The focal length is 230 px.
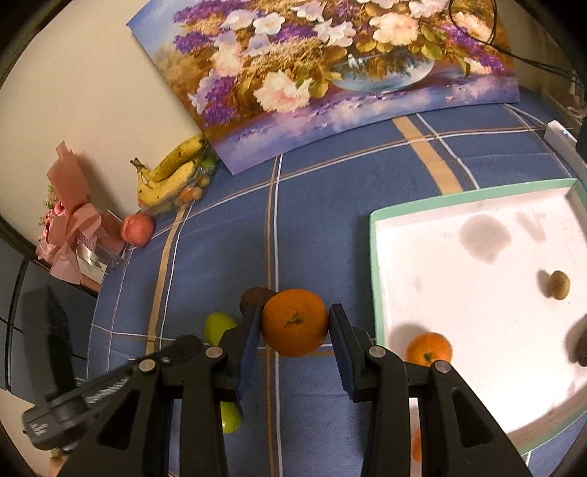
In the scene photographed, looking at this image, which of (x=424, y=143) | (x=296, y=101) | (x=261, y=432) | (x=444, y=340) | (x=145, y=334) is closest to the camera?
(x=444, y=340)

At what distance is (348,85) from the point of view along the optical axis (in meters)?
0.252

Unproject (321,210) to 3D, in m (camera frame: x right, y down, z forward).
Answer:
(0.033, -0.047, 0.253)

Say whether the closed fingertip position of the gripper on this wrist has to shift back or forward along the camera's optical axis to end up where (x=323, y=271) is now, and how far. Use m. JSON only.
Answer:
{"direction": "forward", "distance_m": 0.089}

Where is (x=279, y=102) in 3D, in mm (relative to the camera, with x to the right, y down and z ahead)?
(-20, -224, 284)

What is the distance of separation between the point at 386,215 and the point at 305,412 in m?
0.189

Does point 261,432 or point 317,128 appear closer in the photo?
point 261,432

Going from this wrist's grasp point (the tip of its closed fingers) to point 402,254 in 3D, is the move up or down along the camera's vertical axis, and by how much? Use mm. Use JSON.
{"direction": "up", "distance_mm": 34}

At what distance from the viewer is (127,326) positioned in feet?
1.118

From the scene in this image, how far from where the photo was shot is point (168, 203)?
1.353 feet

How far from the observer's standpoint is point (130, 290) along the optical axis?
39.2cm

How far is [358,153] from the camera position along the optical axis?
271mm

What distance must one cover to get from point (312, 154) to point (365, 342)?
0.293 metres

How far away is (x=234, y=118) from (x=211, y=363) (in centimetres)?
35.0

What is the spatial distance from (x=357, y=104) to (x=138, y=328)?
20.51 inches

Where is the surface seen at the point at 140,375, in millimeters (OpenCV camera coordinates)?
(-55, 45, 59)

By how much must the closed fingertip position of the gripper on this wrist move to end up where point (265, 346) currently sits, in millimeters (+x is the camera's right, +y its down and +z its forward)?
(-28, 57, 80)

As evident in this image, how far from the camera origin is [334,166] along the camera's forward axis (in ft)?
0.914

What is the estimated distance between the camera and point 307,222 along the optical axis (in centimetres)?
25.4

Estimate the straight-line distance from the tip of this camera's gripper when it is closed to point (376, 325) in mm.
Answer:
64

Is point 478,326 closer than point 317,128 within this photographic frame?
Yes

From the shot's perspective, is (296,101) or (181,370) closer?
(181,370)

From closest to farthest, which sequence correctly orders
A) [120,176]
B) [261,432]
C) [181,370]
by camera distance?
[181,370]
[261,432]
[120,176]

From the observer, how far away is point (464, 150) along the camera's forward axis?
196 millimetres

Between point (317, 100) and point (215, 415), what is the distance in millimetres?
358

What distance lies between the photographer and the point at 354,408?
0.480 ft

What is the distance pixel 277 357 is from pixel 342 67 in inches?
14.65
